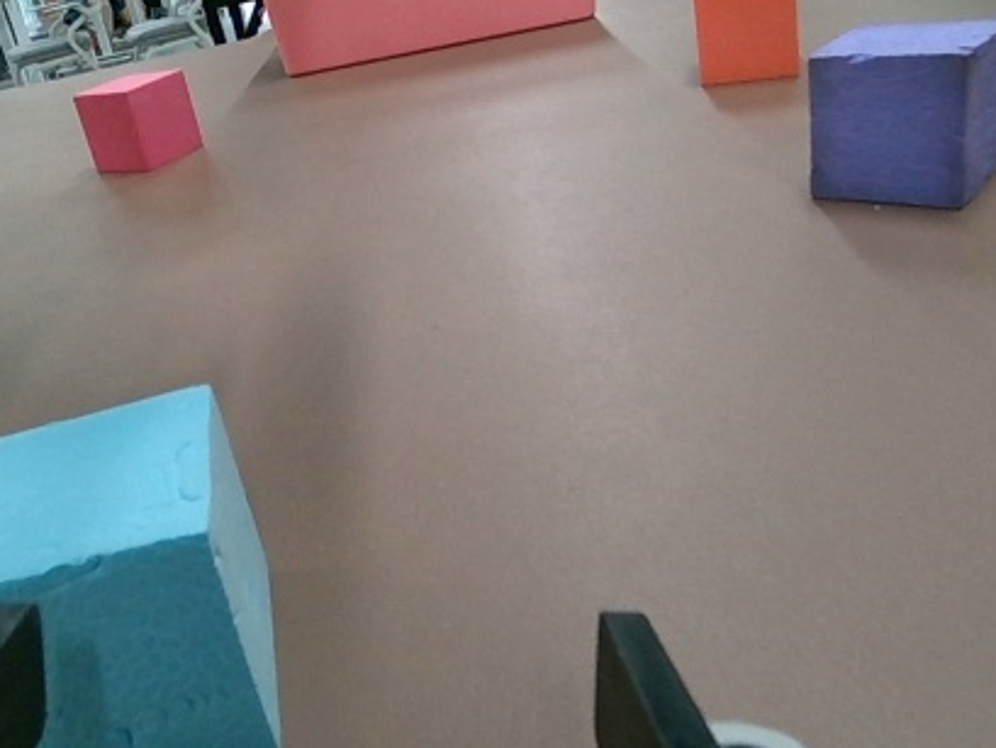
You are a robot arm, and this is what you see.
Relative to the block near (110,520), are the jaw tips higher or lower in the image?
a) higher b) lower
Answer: b) lower
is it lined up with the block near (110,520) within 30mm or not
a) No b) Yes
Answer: a) No
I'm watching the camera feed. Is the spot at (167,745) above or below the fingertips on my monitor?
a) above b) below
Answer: b) below
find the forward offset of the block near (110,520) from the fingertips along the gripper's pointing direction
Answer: 0.7in
